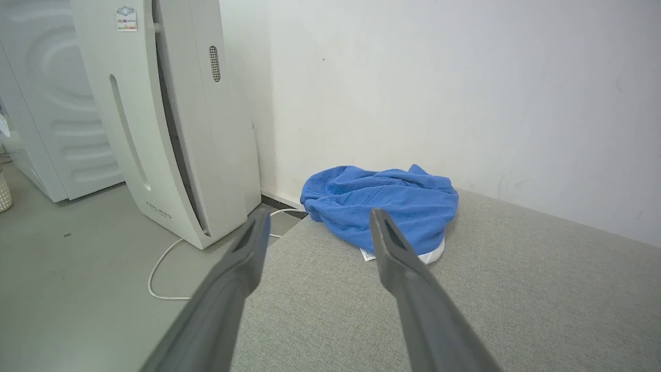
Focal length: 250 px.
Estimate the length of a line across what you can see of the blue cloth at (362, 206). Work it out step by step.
Physical size ≈ 22.3 cm
Edges: (303, 204), (456, 211)
Apparent size = √((456 − 303)² + (211 − 204)²) = 153 px
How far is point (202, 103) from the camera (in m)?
0.687
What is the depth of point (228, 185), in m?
0.876
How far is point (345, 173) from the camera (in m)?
0.488
